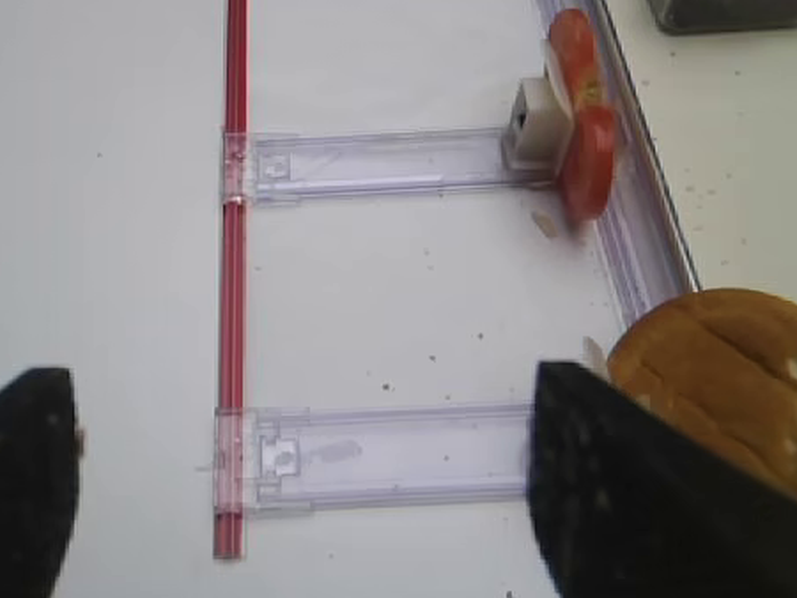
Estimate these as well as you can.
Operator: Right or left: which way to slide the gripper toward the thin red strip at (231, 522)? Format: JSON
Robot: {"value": "left"}
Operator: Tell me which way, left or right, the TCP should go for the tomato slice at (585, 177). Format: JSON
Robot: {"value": "right"}
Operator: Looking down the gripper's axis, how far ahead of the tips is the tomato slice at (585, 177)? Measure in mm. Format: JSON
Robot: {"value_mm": 227}
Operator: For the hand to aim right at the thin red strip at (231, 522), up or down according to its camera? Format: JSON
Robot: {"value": "down"}
